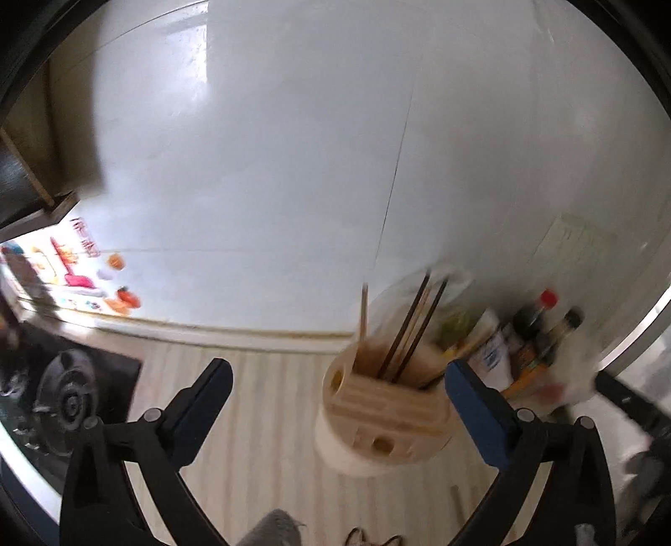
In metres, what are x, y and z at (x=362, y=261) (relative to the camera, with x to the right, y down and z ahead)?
(0.029, -0.032, 0.322)

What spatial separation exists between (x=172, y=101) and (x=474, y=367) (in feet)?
1.633

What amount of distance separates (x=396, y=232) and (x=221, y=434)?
1.309 ft

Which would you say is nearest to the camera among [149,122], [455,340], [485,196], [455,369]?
[455,369]

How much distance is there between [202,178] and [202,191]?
0.051ft

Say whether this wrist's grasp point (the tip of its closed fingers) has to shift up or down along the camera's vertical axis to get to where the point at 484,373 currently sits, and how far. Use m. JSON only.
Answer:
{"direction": "down", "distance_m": 0.087}

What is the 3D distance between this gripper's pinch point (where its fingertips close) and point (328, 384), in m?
0.108

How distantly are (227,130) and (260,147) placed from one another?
3.9 cm

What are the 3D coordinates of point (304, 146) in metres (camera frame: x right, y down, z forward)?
(-0.033, -0.132, 0.216)

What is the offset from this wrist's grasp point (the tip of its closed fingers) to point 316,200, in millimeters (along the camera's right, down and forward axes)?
(-23, -125, 128)

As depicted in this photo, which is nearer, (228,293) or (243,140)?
(243,140)

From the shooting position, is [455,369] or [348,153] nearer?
[455,369]

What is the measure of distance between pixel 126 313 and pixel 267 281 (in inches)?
13.75

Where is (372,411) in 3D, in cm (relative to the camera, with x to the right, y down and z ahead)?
(3.0, 11.1, 20.9)

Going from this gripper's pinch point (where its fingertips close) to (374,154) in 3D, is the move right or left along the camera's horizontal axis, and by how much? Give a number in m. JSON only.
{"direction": "right", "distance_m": 0.034}

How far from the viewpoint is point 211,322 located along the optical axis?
0.415 m

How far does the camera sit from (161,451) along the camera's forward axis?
4.5cm

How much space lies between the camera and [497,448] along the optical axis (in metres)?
0.057

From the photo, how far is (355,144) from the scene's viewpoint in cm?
21.6

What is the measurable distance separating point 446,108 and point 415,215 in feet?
0.413

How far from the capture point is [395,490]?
29.8 cm

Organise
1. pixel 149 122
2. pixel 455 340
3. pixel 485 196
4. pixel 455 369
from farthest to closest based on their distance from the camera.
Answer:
1. pixel 455 340
2. pixel 485 196
3. pixel 149 122
4. pixel 455 369

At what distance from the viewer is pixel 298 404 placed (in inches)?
15.56

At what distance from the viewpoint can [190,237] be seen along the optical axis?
0.927 ft

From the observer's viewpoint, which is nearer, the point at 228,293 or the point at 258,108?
the point at 258,108

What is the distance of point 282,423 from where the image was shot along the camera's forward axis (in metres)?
0.367

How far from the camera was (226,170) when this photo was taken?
226 millimetres
